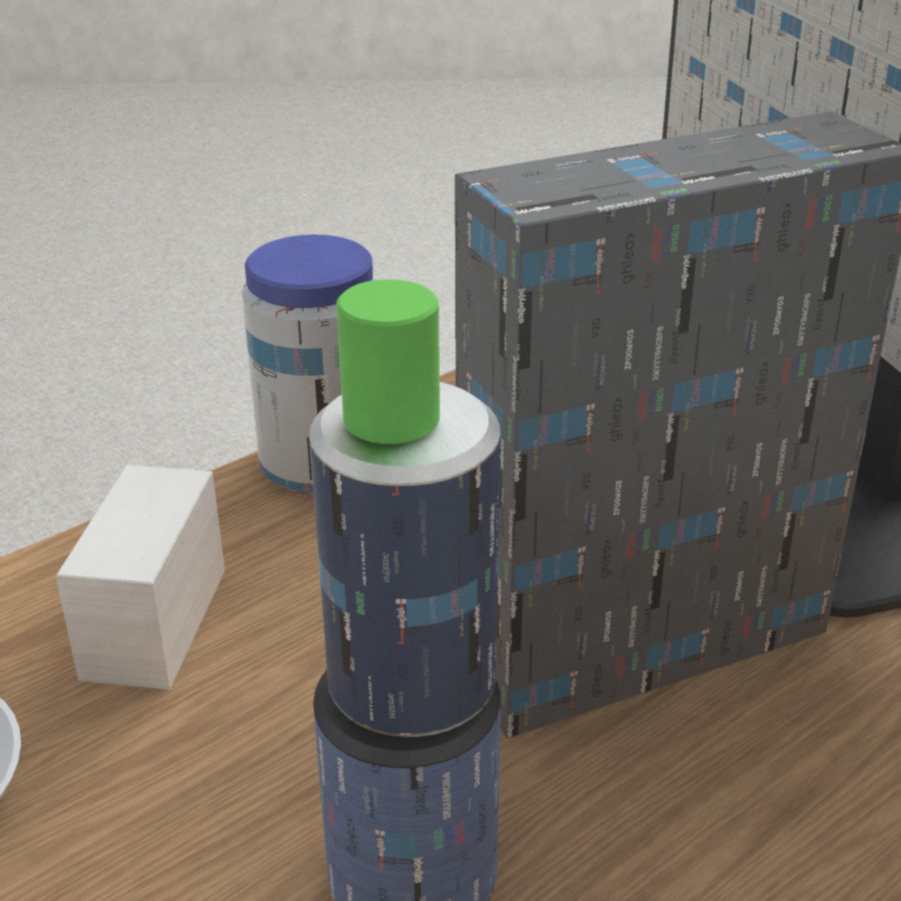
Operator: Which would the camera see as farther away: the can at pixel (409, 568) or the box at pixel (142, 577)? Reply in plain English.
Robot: The box, by depth.
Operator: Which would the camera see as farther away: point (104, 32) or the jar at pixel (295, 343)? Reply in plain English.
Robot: Point (104, 32), by depth.
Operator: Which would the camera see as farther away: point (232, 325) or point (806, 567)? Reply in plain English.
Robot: Point (232, 325), by depth.
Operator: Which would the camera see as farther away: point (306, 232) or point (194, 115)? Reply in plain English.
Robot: Point (194, 115), by depth.
